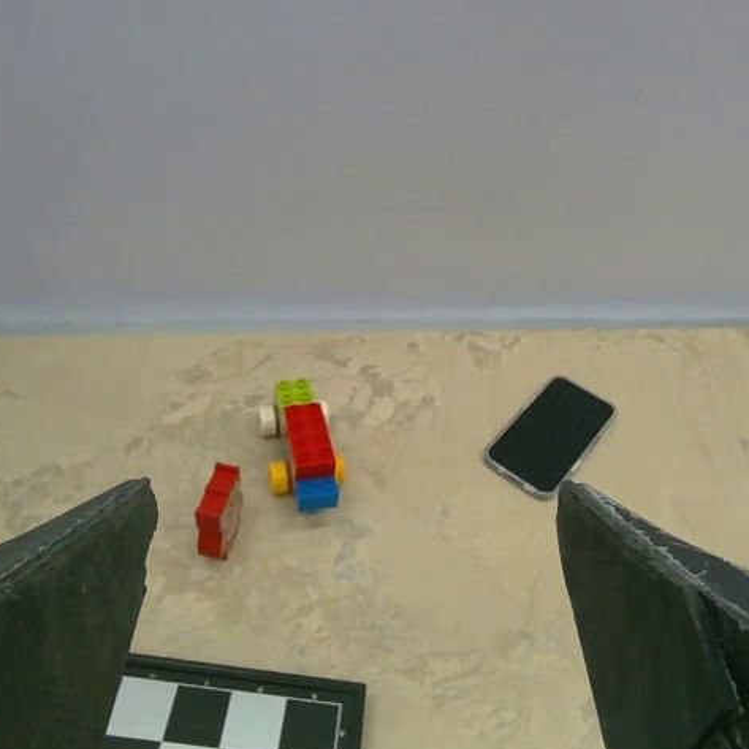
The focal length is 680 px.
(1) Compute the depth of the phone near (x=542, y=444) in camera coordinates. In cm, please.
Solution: approximately 64.2 centimetres
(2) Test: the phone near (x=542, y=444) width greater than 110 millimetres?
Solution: nope
